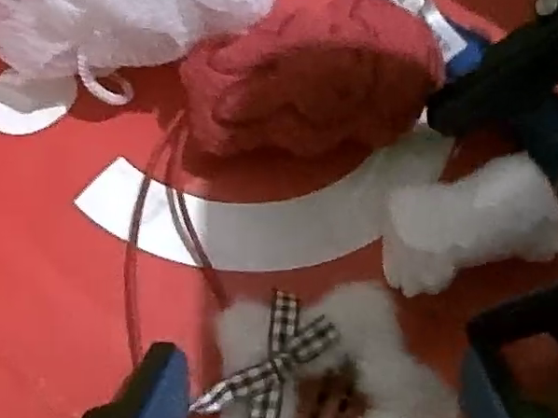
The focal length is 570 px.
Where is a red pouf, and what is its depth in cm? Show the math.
Location: (350, 67)
Endpoints: (187, 96), (441, 56)
Size in pixels = sqrt((441 - 187)**2 + (96 - 56)**2) = 257 px
Physical size ~ 7.0 cm
Distance from the camera = focal length * physical size / size in pixels = 570 * 7.0 / 257 = 15.5 cm
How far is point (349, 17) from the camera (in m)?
0.147
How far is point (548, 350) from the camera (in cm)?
14.4
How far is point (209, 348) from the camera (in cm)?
13.9
